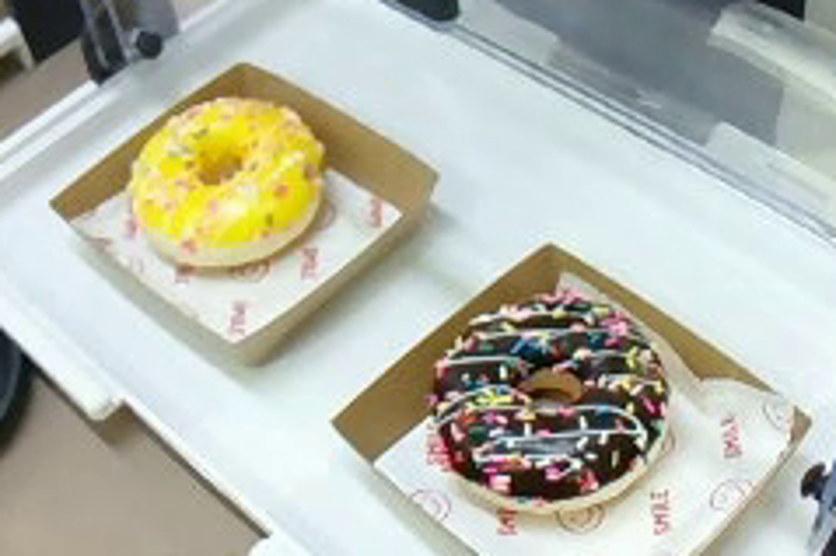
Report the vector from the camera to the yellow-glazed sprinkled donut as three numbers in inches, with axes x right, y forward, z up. [-2.9, 22.8, 1.7]
